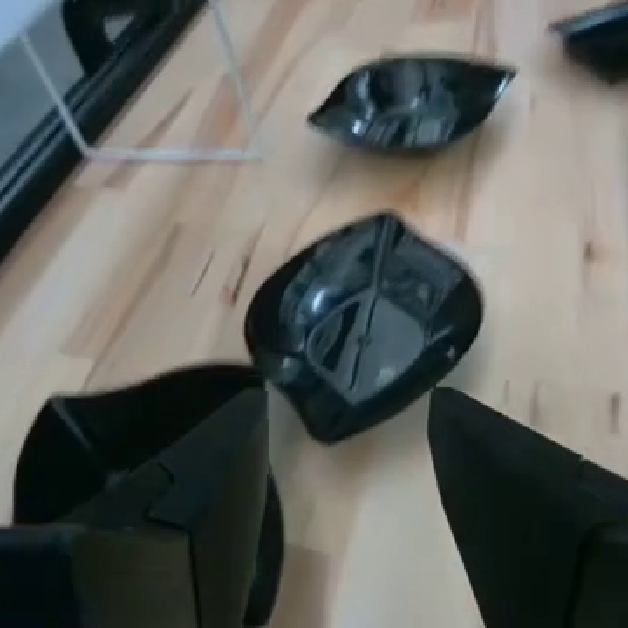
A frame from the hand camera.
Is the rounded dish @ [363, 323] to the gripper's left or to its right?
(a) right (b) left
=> a
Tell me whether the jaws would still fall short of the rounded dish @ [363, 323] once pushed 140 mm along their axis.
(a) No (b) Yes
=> a
